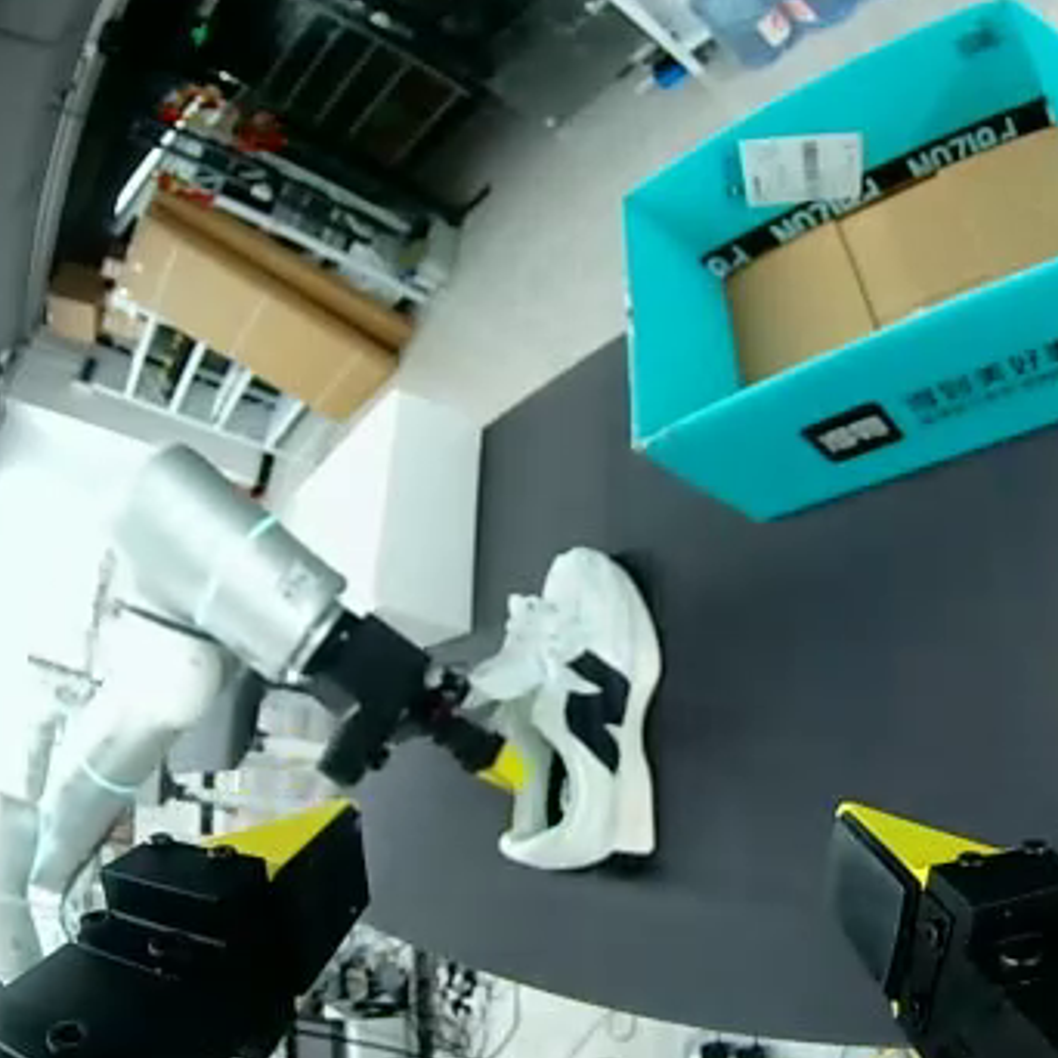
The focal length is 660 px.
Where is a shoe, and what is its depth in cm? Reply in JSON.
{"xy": [573, 675], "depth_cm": 52.5}
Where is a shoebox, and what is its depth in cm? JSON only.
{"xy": [985, 304], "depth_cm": 27.5}
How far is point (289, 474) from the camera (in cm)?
439.2
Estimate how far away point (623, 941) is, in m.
0.515
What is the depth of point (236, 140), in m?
2.434
